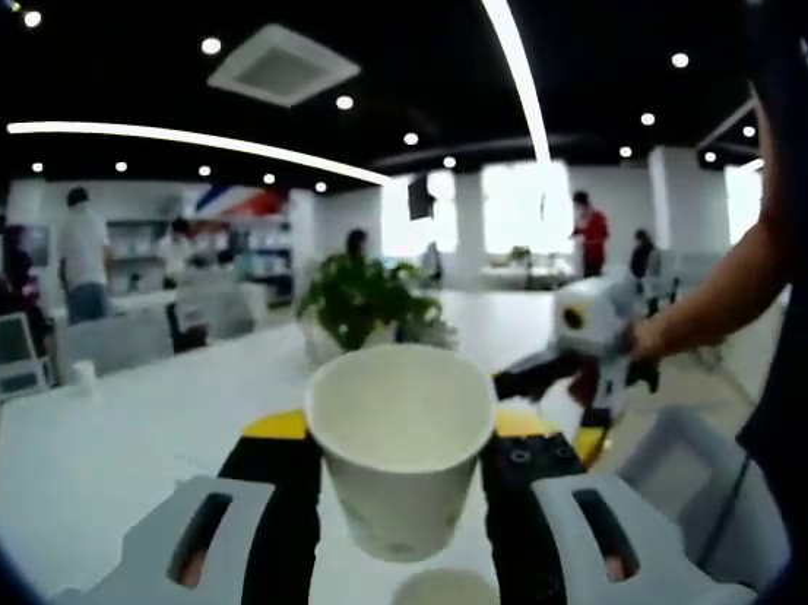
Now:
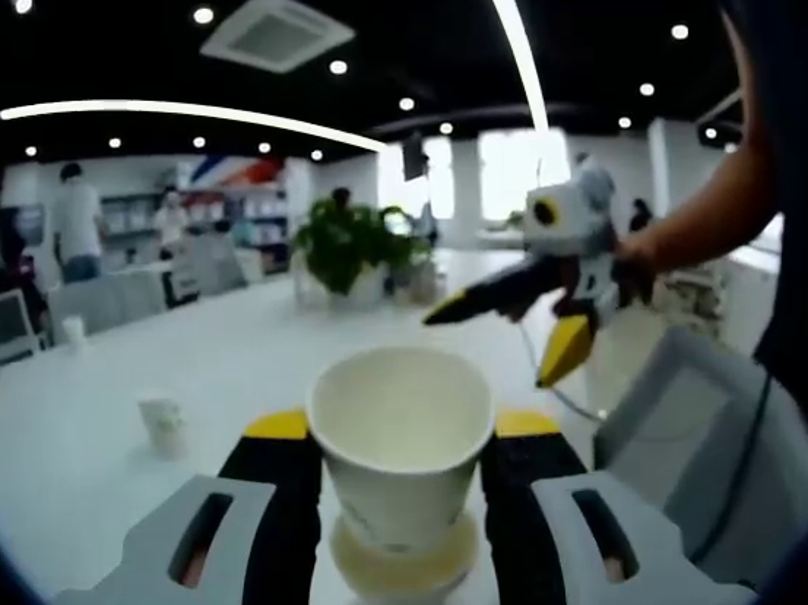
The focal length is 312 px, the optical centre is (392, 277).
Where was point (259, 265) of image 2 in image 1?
[263, 299]
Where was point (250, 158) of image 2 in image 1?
[255, 189]
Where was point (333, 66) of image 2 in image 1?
[340, 101]
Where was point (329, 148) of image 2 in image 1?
[333, 180]
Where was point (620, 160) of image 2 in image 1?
[621, 189]
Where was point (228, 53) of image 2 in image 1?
[235, 85]
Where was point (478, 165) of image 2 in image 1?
[481, 199]
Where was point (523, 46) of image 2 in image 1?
[527, 80]
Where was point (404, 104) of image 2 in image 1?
[408, 139]
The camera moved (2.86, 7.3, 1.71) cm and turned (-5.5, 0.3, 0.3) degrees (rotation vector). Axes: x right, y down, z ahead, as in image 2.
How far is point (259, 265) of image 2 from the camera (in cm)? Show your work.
Match in image 1: (263, 299)
Lens distortion: too large to triangulate
Depth by eye ≈ 293.1 cm
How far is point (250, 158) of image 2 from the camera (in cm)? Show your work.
Match in image 1: (255, 189)
Lens distortion: too large to triangulate
Depth by eye ≈ 522.3 cm
